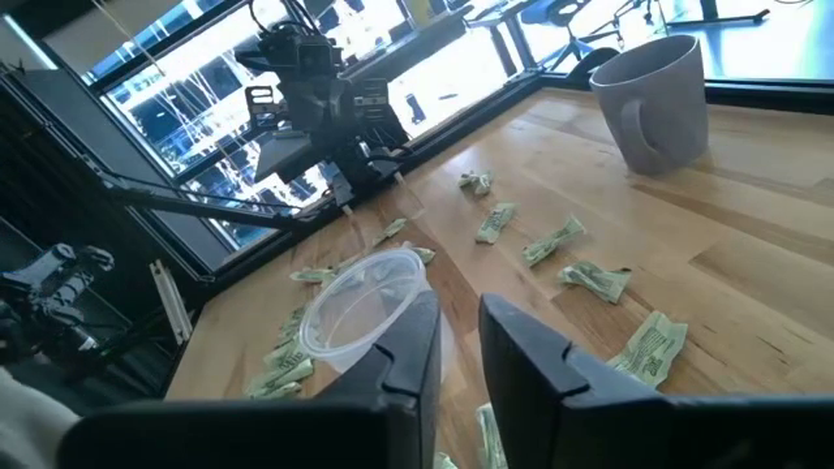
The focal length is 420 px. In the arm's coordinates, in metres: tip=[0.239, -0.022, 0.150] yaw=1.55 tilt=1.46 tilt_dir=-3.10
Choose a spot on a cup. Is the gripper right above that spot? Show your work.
Cup: pixel (647, 84)
Where the gripper would land: below the image
Gap right in the image ~ 0.153 m
Gap up in the image ~ 0.268 m
Image right, in the arm's axes = (cos(yaw), sin(yaw)) = (cos(1.55), sin(1.55)) = (0.021, 1.000)
Image up, in the arm's axes = (-sin(yaw), cos(yaw)) = (-1.000, 0.021)
Move = gap right * image right + gap up * image up = 0.153 * (0.021, 1.000) + 0.268 * (-1.000, 0.021) = (-0.265, 0.159) m
Target = tip + move = (0.239, -0.022) + (-0.265, 0.159) = (-0.026, 0.137) m
Length of the move = sqrt((-0.265)**2 + 0.159**2) = 0.309 m
Lined up (within 0.02 m)? 0.309 >= 0.02, so no
